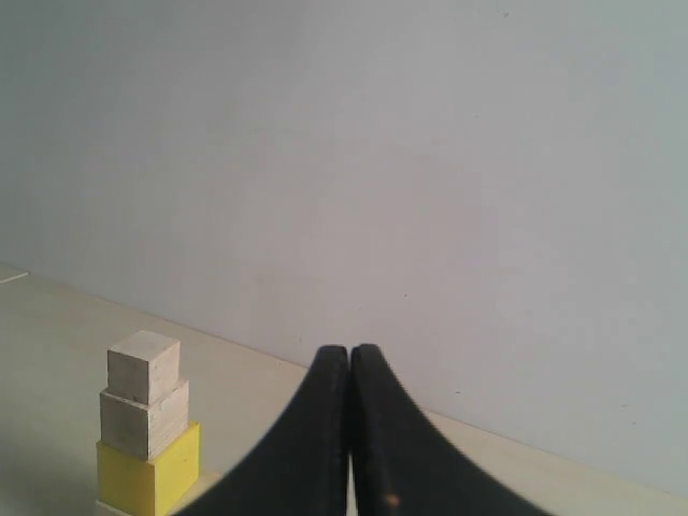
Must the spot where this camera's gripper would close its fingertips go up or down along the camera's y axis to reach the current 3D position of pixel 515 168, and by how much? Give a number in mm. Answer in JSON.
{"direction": "up", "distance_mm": 116}

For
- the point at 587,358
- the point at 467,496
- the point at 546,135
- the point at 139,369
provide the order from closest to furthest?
the point at 467,496 < the point at 139,369 < the point at 546,135 < the point at 587,358

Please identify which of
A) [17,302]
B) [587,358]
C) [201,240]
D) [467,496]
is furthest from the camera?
[17,302]

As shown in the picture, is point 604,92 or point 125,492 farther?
point 604,92

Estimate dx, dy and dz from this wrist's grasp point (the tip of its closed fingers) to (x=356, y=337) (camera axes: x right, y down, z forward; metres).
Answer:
(0.019, 0.114, 0.667)

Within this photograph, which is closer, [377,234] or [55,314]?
[377,234]

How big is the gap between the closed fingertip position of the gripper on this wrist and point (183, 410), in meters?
0.39

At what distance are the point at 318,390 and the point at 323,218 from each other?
66.8 centimetres

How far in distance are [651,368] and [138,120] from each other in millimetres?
805

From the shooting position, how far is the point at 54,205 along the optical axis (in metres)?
1.00

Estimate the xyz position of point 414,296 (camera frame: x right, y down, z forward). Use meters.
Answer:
(0.099, 0.080, 0.729)

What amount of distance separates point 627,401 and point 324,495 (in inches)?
27.35

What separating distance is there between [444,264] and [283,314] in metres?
0.28

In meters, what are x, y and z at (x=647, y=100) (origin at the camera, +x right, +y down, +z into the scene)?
(0.317, -0.142, 0.555)

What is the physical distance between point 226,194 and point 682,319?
2.047 feet

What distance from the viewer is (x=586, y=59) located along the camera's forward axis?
22.41 inches

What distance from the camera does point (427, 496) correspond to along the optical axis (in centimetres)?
6.4

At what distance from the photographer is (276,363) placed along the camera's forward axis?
839 millimetres

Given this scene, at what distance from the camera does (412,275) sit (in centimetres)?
72.3

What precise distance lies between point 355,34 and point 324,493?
0.67 metres

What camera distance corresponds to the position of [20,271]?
1063 mm

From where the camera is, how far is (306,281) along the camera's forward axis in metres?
0.80

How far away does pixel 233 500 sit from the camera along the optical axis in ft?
0.21

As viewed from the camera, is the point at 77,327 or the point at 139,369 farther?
the point at 77,327

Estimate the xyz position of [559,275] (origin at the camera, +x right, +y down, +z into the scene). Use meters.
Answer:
(0.261, 0.046, 0.639)

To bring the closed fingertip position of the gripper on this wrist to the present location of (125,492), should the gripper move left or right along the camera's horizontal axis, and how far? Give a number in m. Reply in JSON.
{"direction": "left", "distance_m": 0.183}

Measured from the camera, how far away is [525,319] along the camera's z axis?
0.67m
